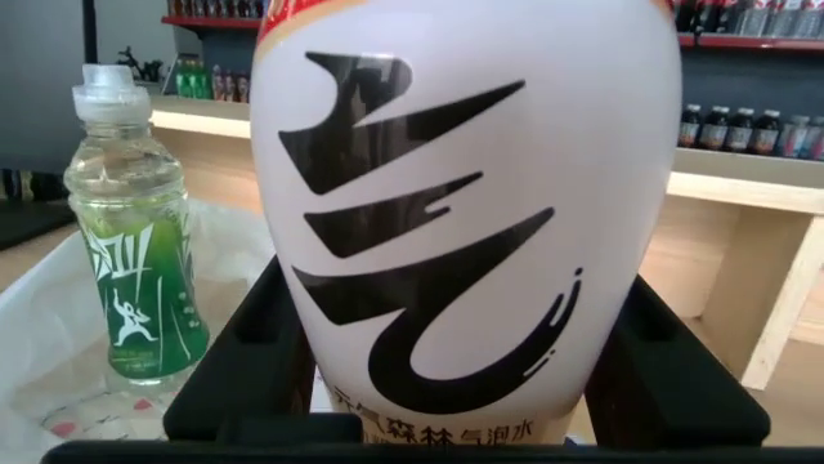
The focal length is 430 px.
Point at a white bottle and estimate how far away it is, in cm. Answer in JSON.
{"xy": [465, 134], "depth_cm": 5.3}
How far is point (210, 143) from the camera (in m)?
0.594
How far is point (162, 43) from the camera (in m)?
2.170
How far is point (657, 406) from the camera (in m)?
0.066
